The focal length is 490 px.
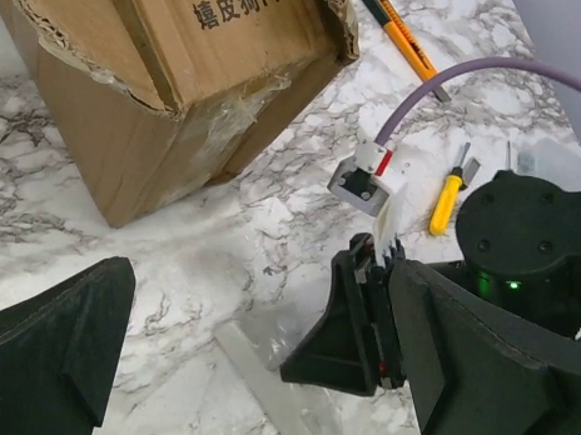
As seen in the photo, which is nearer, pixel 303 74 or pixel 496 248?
pixel 496 248

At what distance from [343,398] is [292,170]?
0.222 metres

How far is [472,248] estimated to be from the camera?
0.251 meters

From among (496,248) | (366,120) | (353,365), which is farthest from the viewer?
(366,120)

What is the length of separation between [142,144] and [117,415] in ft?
0.697

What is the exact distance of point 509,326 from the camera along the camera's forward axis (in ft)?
0.302

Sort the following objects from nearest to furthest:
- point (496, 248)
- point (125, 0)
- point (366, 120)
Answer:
point (125, 0) < point (496, 248) < point (366, 120)

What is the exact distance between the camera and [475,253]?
250 mm

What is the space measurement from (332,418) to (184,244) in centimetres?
20.2

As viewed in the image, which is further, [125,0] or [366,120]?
[366,120]

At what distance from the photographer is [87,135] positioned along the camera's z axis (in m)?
0.334

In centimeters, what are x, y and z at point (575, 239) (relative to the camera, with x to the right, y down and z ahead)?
(13.2, 1.0, 22.7)

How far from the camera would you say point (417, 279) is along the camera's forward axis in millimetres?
127

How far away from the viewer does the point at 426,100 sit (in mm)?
621

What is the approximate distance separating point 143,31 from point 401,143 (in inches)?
16.11

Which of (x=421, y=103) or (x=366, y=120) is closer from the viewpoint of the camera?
(x=366, y=120)

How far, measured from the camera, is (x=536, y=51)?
79.1 centimetres

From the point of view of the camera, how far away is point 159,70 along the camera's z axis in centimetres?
22.2

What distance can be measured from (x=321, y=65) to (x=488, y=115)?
0.473 meters

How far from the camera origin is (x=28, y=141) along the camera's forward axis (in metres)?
0.383

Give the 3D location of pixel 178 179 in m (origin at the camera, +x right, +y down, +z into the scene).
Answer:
(-0.080, -0.027, 0.347)

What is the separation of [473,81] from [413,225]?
0.867ft

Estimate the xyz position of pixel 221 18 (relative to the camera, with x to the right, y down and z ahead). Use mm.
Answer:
(-34, -96, 234)
